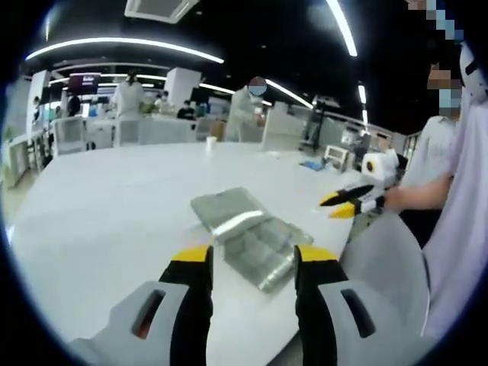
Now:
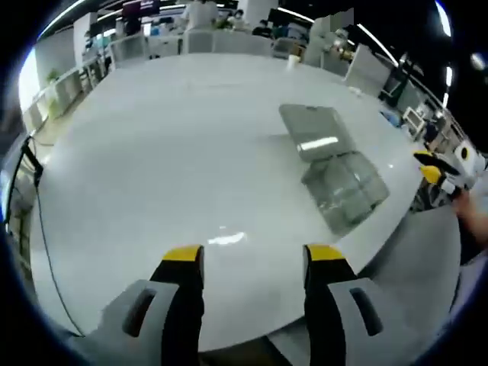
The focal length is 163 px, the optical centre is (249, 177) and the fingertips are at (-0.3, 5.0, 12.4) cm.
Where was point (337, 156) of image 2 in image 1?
[249, 230]
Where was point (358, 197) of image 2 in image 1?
[280, 258]
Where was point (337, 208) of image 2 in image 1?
[264, 272]
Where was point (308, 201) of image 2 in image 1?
[234, 276]
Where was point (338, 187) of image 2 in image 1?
[259, 255]
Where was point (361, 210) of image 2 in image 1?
[287, 266]
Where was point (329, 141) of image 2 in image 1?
[241, 219]
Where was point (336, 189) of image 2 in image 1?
[257, 257]
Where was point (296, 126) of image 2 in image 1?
[207, 215]
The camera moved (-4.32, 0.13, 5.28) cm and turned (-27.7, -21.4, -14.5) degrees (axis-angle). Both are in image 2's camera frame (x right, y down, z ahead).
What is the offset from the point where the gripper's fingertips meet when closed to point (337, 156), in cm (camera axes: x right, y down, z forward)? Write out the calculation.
In image 1: (249, 230)
Lens distortion: too large to triangulate
Estimated depth ≈ 27.3 cm
Right of the camera ≈ 16.5 cm
Down from the camera ≈ -4.0 cm
Offset = (right, down, depth) - fingertips = (16.5, -4.0, 27.3) - (-0.3, 5.0, 12.4) = (16.8, -9.0, 14.9) cm
Would the fingertips close on that exact spot? no
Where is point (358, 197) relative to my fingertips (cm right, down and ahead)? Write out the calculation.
In image 1: (280, 258)
Lens distortion: too large to triangulate
Estimated depth ≈ 21.0 cm
Right of the camera ≈ 16.9 cm
Down from the camera ≈ 3.1 cm
Offset = (right, down, depth) - fingertips = (16.9, 3.1, 21.0) - (-0.3, 5.0, 12.4) = (17.2, -1.9, 8.6) cm
Would the fingertips close on that exact spot? no
